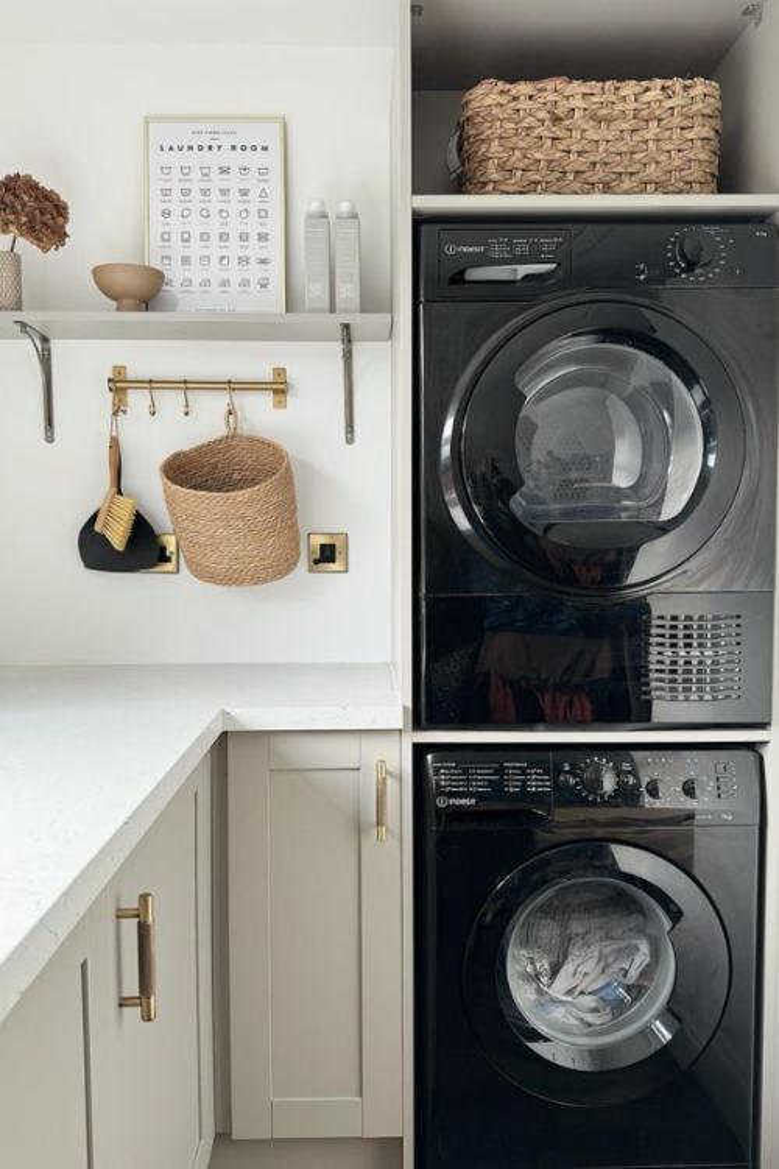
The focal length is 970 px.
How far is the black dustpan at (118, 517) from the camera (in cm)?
221.1
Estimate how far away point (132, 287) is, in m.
2.064
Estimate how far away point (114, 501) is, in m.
2.178
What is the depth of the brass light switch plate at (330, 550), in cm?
227.7
